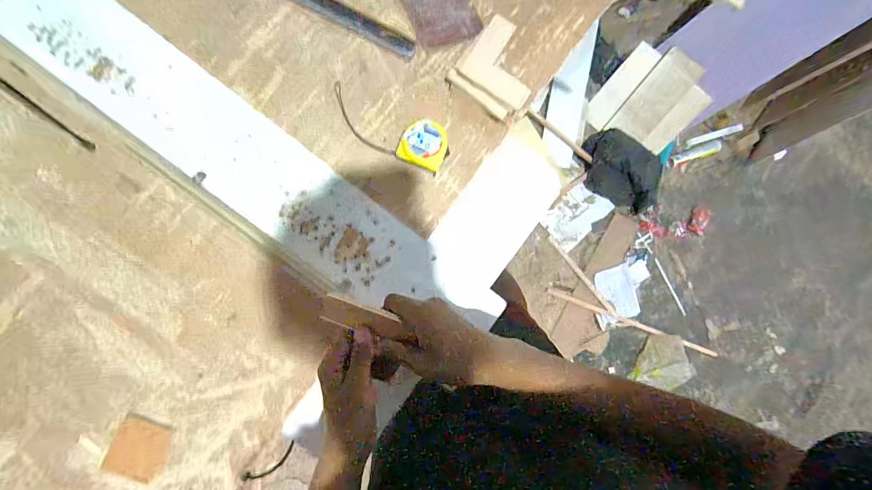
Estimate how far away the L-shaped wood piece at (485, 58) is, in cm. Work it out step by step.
Endpoints: (516, 26), (463, 91)
Physical size ≈ 12.4 cm
Size in the image = sqrt((516 - 463)^2 + (91 - 26)^2) = 84 px
Focal length ≈ 370 px
Distance = focal length * physical size / size in the image = 370 * 12.4 / 84 = 54.6 cm
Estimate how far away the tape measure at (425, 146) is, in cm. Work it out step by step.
Endpoints: (402, 133), (448, 154)
Physical size ≈ 7.2 cm
Size in the image = sqrt((448 - 402)^2 + (154 - 133)^2) = 51 px
Distance = focal length * physical size / size in the image = 370 * 7.2 / 51 = 52.2 cm
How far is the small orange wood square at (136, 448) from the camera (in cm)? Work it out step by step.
Endpoints: (151, 419), (127, 478)
Physical size ≈ 8.3 cm
Size in the image = sqrt((151 - 127)^2 + (478 - 419)^2) = 64 px
Distance = focal length * physical size / size in the image = 370 * 8.3 / 64 = 48.0 cm
